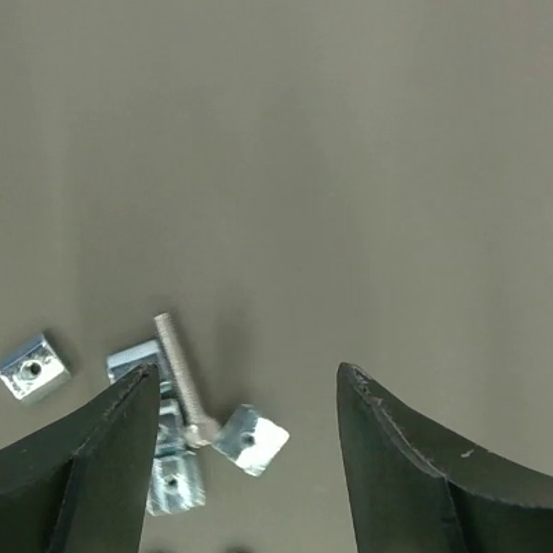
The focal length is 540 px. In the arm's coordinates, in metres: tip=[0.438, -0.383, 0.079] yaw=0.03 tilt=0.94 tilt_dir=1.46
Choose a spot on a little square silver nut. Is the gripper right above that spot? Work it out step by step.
Little square silver nut: pixel (35, 370)
Going straight down, the gripper lands at: (221, 368)
Error right in the image: about -0.067 m
Error up in the image: about 0.000 m
Image right, in the arm's axes = (cos(yaw), sin(yaw)) = (cos(0.03), sin(0.03)) = (1.000, 0.030)
Image up, in the arm's axes = (-sin(yaw), cos(yaw)) = (-0.030, 1.000)
Move = error right * image right + error up * image up = -0.067 * (1.000, 0.030) + 0.000 * (-0.030, 1.000) = (-0.067, -0.002) m
Goal = tip + move = (0.438, -0.383) + (-0.067, -0.002) = (0.371, -0.385) m
Length of the move = sqrt((-0.067)^2 + (-0.002)^2) = 0.067 m
Lined up (within 0.02 m)? 0.067 >= 0.02, so no
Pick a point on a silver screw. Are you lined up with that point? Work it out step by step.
Silver screw: pixel (203, 428)
Going straight down, the gripper lands at: (221, 368)
Error right in the image: about -0.008 m
Error up in the image: about -0.022 m
Image right, in the arm's axes = (cos(yaw), sin(yaw)) = (cos(0.03), sin(0.03)) = (1.000, 0.030)
Image up, in the arm's axes = (-sin(yaw), cos(yaw)) = (-0.030, 1.000)
Move = error right * image right + error up * image up = -0.008 * (1.000, 0.030) + (-0.022) * (-0.030, 1.000) = (-0.007, -0.022) m
Goal = tip + move = (0.438, -0.383) + (-0.007, -0.022) = (0.431, -0.405) m
Length of the move = sqrt((-0.007)^2 + (-0.022)^2) = 0.023 m
Lined up (within 0.02 m)? 0.023 >= 0.02, so no
